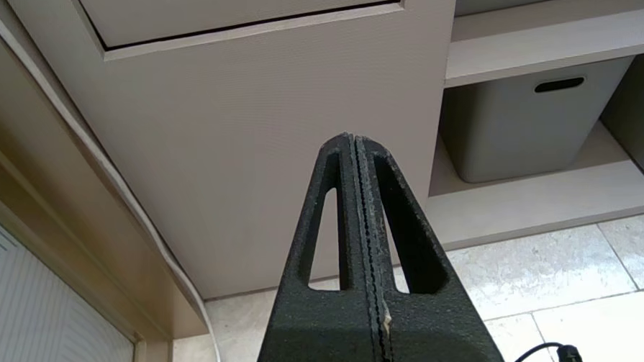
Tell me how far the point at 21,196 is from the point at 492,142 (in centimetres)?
72.3

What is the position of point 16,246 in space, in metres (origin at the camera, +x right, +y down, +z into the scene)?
(-0.341, 0.073, 0.511)

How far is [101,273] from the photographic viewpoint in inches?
26.19

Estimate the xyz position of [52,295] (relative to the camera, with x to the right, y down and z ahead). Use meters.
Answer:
(-0.330, 0.140, 0.566)

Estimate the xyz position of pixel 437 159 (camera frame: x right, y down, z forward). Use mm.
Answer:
(240, -46, 997)

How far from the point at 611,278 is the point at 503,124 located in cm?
34.9

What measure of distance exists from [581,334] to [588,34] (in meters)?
0.499

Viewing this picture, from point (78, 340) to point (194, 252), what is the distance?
218mm

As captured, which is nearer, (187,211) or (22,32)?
(22,32)

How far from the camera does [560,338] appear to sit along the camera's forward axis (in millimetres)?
801

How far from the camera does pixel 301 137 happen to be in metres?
0.595

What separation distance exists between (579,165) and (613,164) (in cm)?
6.7

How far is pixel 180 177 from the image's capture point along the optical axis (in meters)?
0.621

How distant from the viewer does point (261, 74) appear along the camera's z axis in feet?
1.673

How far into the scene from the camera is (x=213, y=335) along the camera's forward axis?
874 mm

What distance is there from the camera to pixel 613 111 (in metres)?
0.981

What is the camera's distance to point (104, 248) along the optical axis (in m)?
0.644

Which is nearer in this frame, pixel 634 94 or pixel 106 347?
pixel 106 347

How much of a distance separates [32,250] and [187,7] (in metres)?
0.336

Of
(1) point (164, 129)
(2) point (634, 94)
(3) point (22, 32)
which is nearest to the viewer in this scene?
(3) point (22, 32)

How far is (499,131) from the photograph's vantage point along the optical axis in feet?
2.685

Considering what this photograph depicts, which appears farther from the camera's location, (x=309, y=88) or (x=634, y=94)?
(x=634, y=94)

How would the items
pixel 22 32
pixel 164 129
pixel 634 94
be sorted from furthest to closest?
1. pixel 634 94
2. pixel 164 129
3. pixel 22 32
